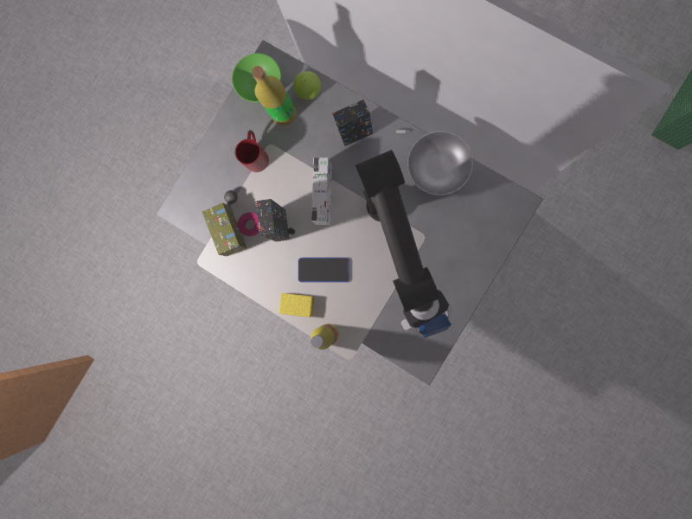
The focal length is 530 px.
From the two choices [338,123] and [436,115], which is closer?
[338,123]

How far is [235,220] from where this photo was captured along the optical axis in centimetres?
158.0

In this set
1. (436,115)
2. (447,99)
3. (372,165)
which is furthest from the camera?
(436,115)

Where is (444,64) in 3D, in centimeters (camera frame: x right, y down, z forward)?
(24.8, -49.3, 134.7)

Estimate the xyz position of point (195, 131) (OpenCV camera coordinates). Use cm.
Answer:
(-65.0, -55.2, 230.8)

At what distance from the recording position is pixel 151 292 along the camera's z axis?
228.4cm

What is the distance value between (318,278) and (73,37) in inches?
69.57

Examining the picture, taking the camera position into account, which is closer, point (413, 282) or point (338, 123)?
point (413, 282)

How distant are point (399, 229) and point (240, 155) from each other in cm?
69.4

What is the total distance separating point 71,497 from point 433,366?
5.755ft

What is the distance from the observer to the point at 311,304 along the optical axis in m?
1.520

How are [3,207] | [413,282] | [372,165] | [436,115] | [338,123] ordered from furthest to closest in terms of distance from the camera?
[3,207]
[436,115]
[338,123]
[413,282]
[372,165]

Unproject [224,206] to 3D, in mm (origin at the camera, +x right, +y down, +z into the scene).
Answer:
(-346, -151, 1517)

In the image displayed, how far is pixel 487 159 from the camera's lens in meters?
1.843

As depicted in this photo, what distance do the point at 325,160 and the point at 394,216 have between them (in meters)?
0.509

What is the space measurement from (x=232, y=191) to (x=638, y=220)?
5.223ft

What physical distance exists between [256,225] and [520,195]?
2.501 feet

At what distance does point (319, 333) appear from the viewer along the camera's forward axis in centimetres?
136.1

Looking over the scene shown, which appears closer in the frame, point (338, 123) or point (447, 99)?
point (338, 123)

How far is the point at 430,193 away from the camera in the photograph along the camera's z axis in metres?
1.485

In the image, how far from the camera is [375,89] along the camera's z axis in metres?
1.823

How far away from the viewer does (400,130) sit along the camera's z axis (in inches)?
60.87

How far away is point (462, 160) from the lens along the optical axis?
151.6 cm
